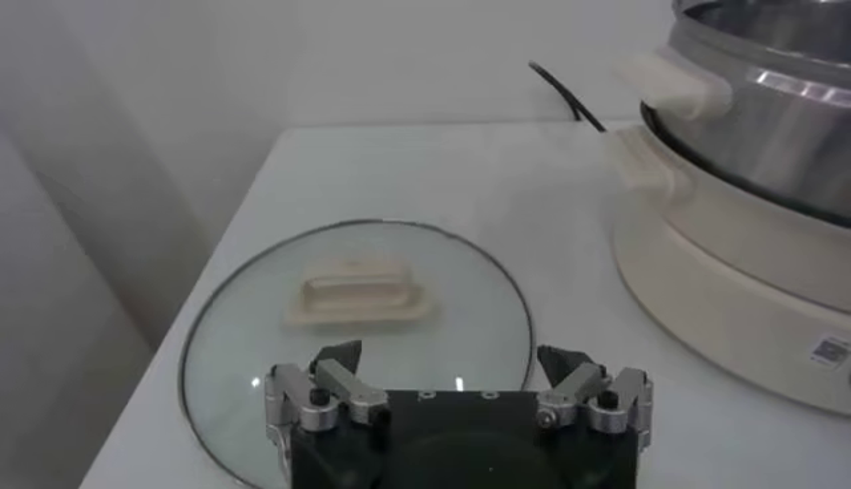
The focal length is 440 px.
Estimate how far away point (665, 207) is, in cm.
30.6
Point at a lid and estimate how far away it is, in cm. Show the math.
Position in the image: (450, 343)
Edge pixels: (182, 406), (506, 271)
Size in pixels = √((506 − 182)² + (406 − 271)²) = 351 px
Physical size ≈ 27.7 cm
Distance = focal length × physical size / size in pixels = 440 × 27.7 / 351 = 34.7 cm
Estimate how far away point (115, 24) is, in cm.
55.6
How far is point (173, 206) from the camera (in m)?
0.721
